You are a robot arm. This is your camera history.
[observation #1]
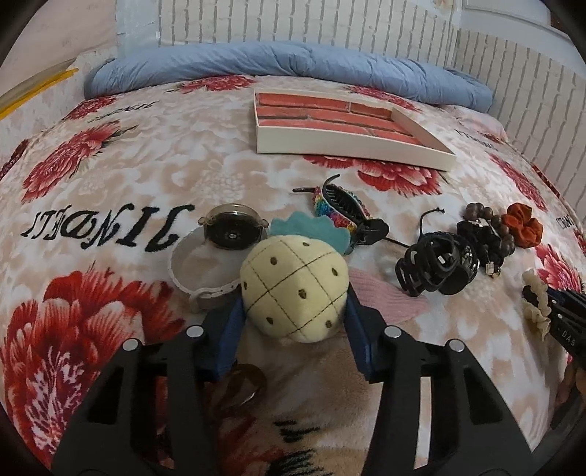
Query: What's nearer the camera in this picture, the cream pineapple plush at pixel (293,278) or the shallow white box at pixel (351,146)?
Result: The cream pineapple plush.
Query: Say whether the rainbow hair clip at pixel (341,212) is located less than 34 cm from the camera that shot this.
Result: Yes.
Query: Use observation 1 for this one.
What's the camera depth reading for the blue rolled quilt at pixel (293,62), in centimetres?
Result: 66.9 cm.
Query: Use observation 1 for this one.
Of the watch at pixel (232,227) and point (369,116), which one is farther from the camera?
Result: Point (369,116).
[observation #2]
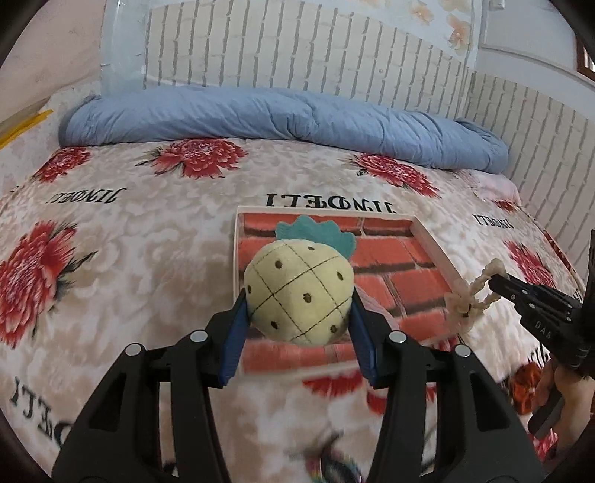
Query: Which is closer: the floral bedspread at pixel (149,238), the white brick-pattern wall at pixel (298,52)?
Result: The floral bedspread.
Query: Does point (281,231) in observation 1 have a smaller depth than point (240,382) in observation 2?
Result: Yes.
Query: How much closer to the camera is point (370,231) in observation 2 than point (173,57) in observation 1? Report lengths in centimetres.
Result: 19.0 cm.
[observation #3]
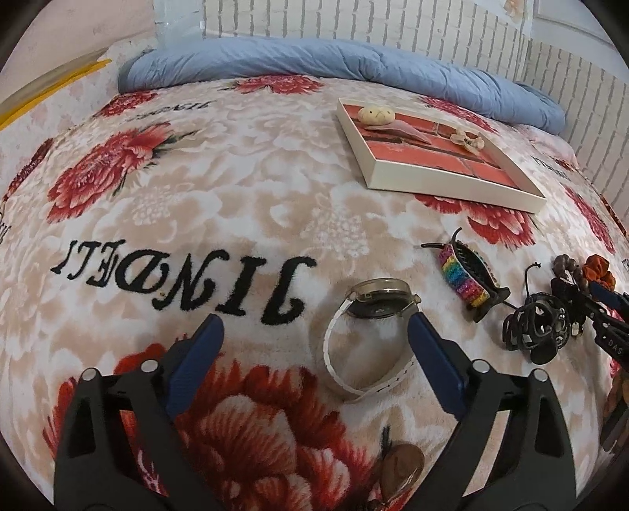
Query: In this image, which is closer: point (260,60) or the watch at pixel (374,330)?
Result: The watch at pixel (374,330).
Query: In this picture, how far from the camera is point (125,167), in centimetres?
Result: 25.0 cm.
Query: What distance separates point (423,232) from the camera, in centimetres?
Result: 21.3 cm.
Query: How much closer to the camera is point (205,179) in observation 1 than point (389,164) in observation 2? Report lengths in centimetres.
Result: 48.3 cm.
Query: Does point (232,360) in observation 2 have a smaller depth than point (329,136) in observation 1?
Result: Yes.
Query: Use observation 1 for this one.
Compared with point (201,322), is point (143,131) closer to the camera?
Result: No.
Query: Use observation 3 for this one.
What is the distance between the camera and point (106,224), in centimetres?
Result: 18.4 cm.
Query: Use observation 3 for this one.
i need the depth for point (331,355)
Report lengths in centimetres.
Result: 13.4 cm.
